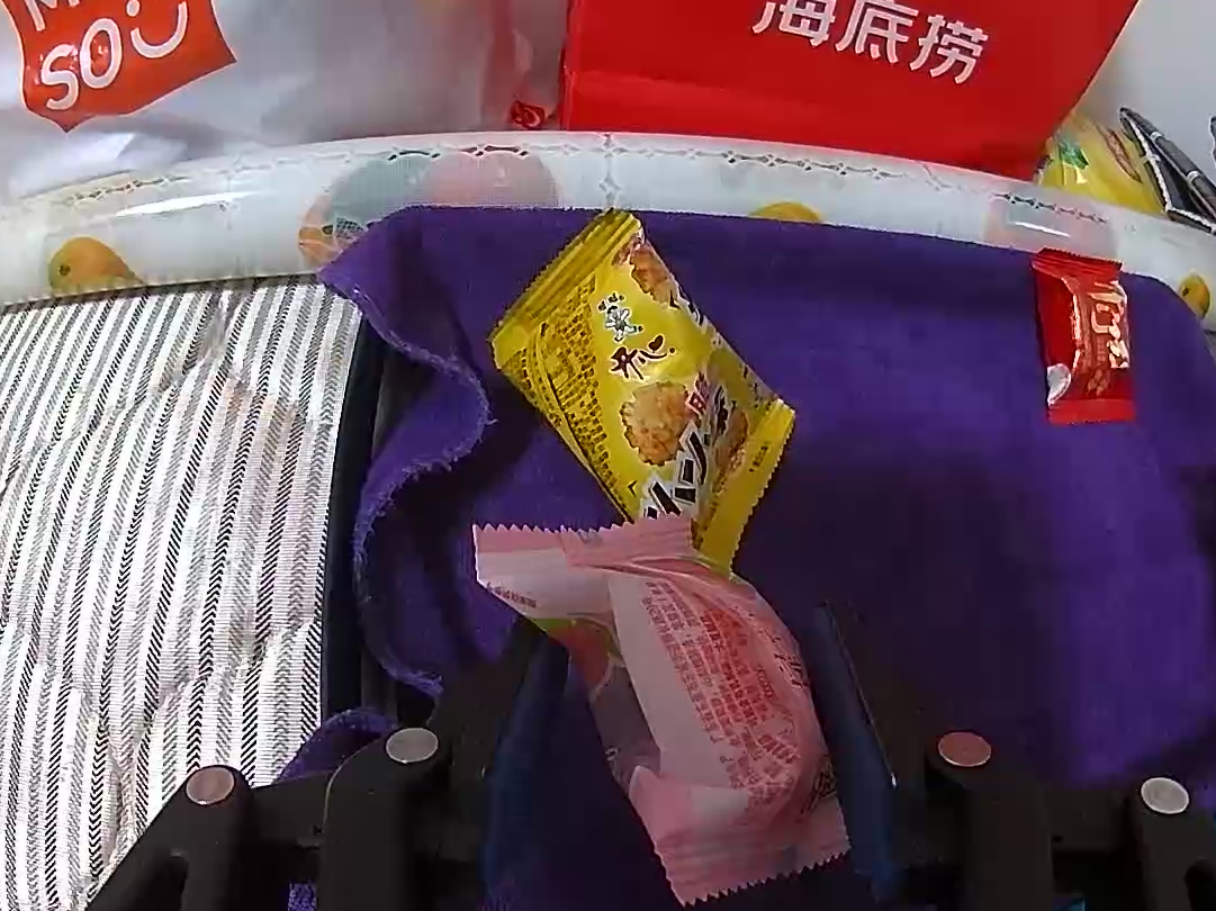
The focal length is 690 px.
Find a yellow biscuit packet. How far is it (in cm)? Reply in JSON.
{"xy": [642, 384], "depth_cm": 15.5}
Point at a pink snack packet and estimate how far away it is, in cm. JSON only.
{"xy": [710, 687], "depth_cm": 9.6}
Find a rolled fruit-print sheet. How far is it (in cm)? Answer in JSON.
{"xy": [226, 204], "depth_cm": 17.3}
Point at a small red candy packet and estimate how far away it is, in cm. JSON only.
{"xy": [1081, 339], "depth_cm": 23.6}
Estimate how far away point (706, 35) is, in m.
0.226
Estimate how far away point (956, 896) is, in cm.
5.5
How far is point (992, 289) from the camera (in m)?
0.246
